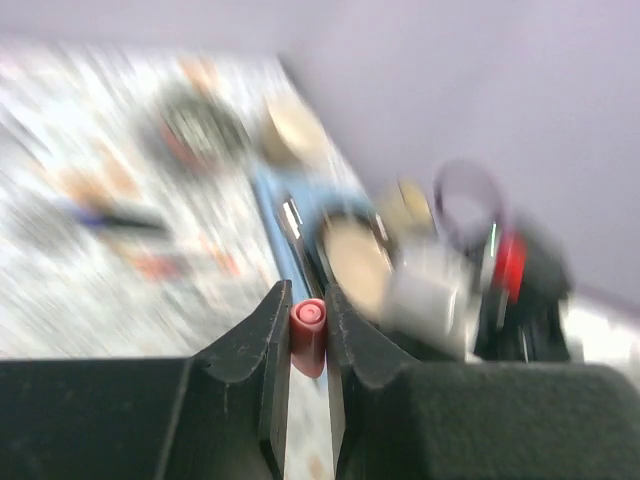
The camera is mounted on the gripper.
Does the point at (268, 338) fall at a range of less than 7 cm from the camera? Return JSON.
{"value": false}
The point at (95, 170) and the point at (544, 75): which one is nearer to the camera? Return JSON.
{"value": "point at (95, 170)"}
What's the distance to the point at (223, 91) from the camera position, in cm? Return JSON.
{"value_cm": 65.2}
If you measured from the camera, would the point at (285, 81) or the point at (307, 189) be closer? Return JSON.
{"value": "point at (307, 189)"}
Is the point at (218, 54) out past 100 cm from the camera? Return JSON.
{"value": false}
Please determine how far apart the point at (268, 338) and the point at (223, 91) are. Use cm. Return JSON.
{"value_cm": 64.1}
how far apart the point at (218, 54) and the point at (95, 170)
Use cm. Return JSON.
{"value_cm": 32.4}
